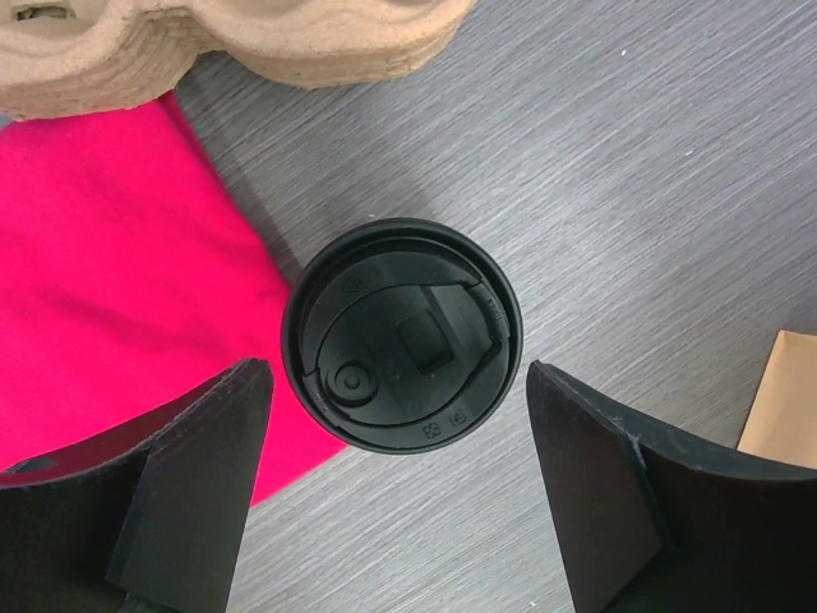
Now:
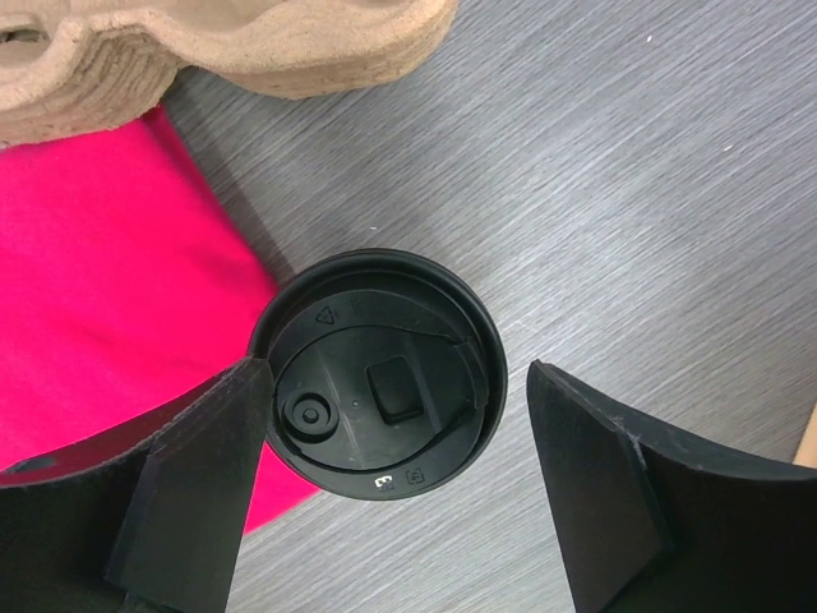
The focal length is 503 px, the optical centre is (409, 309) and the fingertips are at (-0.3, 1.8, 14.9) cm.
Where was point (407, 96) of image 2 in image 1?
[407, 93]
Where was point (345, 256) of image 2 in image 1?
[362, 228]
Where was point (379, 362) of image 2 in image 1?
[406, 318]
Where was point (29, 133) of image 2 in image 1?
[51, 107]
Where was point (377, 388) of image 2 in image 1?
[408, 343]
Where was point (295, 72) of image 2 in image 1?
[327, 60]
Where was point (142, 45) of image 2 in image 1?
[176, 28]
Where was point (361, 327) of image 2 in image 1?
[386, 289]
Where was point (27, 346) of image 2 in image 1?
[28, 327]
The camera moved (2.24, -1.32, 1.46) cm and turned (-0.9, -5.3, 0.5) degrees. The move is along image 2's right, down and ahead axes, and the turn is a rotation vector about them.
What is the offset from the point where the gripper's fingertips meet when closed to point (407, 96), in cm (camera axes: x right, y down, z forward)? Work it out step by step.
Match in image 1: (407, 93)
Lens distortion: small
Without the rotation = (407, 93) rotated by (0.9, 5.3, -0.5) degrees = (452, 83)
Disparity in x = 452 - 407 = 45 px
Pixels from centre = 452 - 409 = 43 px
Depth = (focal length · move right - pixels from centre · move ahead) / disparity = (503 · 2.24 - 43 · 1.46) / 45 = (1126.72 - 62.78) / 45 = 1063.94 / 45 = 23.6 cm
Right of the camera = (x - centre x) · depth / focal length = (407 - 409) · 23.6 / 503 = -0.1 cm
Down from the camera = (y - centre y) · depth / focal length = (96 - 309) · 23.6 / 503 = -10.0 cm
From the fingertips = (right, down, depth) - fingertips = (-0.1, -10.0, 23.6) - (-0.3, 1.8, 14.9) = (0.2, -11.8, 8.7) cm
Between the fingers? no
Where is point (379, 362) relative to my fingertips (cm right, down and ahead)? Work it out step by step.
Match in image 1: (406, 318)
Lens distortion: small
Without the rotation = (406, 318) rotated by (0.9, 5.3, -0.5) degrees = (453, 310)
Disparity in x = 453 - 379 = 74 px
Pixels from centre = 453 - 409 = 44 px
Depth = (focal length · move right - pixels from centre · move ahead) / disparity = (503 · 2.24 - 44 · 1.46) / 74 = (1126.72 - 64.24) / 74 = 1062.48 / 74 = 14.4 cm
Right of the camera = (x - centre x) · depth / focal length = (379 - 409) · 14.4 / 503 = -0.9 cm
Down from the camera = (y - centre y) · depth / focal length = (362 - 309) · 14.4 / 503 = 1.5 cm
From the fingertips = (right, down, depth) - fingertips = (-0.9, 1.5, 14.4) - (-0.3, 1.8, 14.9) = (-0.6, -0.3, -0.5) cm
Between the fingers? yes
